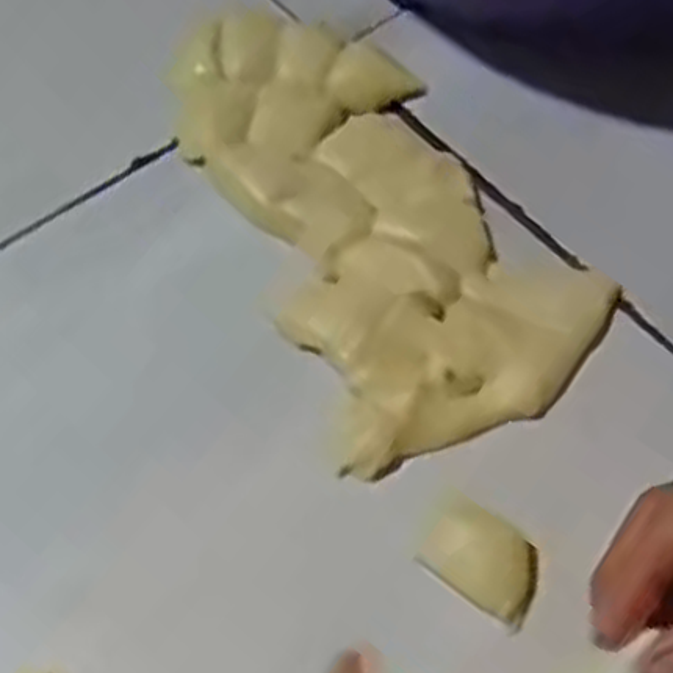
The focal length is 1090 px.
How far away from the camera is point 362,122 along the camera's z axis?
0.530m

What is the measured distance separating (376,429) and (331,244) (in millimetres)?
92

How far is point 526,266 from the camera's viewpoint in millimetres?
487

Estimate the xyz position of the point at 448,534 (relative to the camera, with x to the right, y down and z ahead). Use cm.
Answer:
(4.2, 7.5, 40.9)

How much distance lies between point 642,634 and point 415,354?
17.4 centimetres

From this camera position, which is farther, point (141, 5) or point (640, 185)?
point (141, 5)

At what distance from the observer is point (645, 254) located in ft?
1.929

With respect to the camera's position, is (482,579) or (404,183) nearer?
(482,579)

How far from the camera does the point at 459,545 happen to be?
408 millimetres

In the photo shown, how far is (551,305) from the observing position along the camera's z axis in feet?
1.536

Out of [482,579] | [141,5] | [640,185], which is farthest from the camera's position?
[141,5]

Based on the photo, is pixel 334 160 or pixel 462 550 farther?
pixel 334 160

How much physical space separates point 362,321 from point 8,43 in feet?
1.364

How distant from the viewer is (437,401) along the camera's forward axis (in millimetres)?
442

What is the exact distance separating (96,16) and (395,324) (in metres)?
0.382

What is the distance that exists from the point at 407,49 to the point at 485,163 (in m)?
0.075

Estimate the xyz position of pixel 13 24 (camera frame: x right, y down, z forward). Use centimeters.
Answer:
(-21.7, -21.0, 74.3)

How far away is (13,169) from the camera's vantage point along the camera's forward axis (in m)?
0.770

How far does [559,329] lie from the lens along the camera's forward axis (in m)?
0.456

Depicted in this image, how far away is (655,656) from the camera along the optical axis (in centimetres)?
30.3

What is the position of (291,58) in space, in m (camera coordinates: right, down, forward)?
(-0.022, -0.140, 0.550)

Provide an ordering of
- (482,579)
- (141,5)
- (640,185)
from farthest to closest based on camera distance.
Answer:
(141,5) > (640,185) > (482,579)
